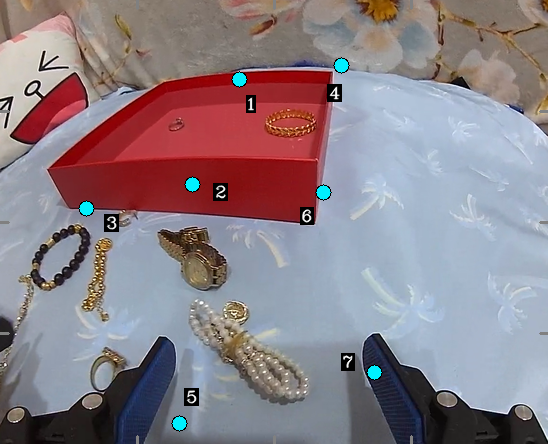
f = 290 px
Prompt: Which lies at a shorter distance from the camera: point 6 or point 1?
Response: Point 6.

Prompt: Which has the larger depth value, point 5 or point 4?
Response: Point 4.

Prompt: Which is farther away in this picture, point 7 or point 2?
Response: Point 2.

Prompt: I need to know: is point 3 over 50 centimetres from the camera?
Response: No.

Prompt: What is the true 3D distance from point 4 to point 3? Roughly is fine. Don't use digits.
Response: Forty-six centimetres.

